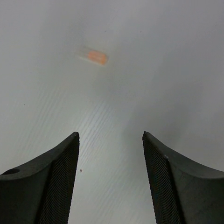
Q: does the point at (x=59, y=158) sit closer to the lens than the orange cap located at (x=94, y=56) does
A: Yes
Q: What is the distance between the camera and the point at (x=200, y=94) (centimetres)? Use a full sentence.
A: The depth of the point at (x=200, y=94) is 20.7 cm.
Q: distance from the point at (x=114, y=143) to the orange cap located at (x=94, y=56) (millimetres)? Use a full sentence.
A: The direct distance between the point at (x=114, y=143) and the orange cap located at (x=94, y=56) works out to 114 mm.
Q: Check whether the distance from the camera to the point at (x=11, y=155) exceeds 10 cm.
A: Yes
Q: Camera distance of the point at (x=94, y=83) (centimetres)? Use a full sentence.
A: Seen from the camera, the point at (x=94, y=83) lies at a depth of 23.4 cm.
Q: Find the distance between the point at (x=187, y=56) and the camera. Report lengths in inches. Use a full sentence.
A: The distance between the lens and the point at (x=187, y=56) is 8.4 in.
